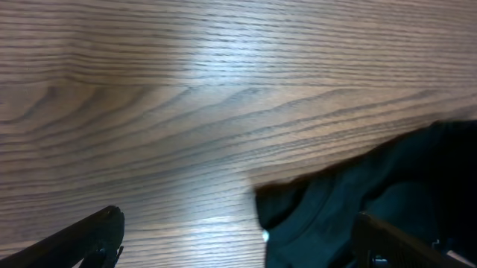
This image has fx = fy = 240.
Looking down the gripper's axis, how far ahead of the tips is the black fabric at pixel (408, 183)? 14.6 centimeters in the pointing direction.
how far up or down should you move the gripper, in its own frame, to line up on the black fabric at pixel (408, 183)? Move 9.4 centimeters down.
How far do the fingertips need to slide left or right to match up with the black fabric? About 18.8 centimeters to the right.
